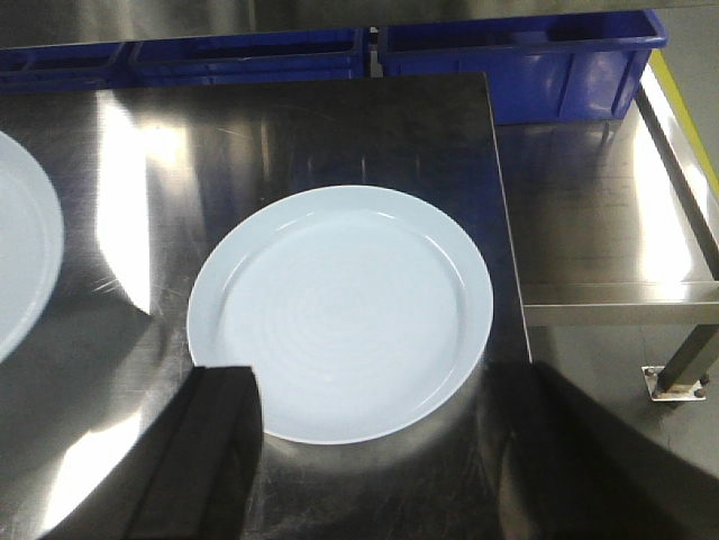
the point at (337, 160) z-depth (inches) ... 18
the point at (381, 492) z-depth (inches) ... 11
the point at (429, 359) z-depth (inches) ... 13
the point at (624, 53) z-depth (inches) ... 38
